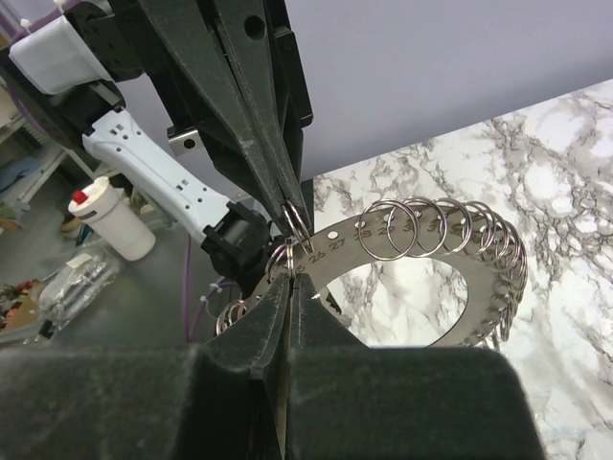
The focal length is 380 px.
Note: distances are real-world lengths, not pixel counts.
<question>Any idea how far point column 174, row 420 is from point column 521, row 168? A rough figure will do.</question>
<answer>64 centimetres</answer>
<question>As seen in the photo, which lies farther from the camera: point column 521, row 168 or point column 49, row 59?</question>
<answer>point column 521, row 168</answer>
<question>Is point column 559, row 70 more in the foreground than point column 176, row 206?</question>
<answer>no</answer>
<question>What's the camera depth reading for point column 509, row 41? A rough figure will do.</question>
<answer>62 centimetres</answer>
<question>please estimate depth for point column 327, row 23
A rough figure will do.</question>
<answer>60 centimetres</answer>
<question>Camera-to-point column 174, row 420 range? A rough figure will do.</question>
<answer>3 centimetres</answer>
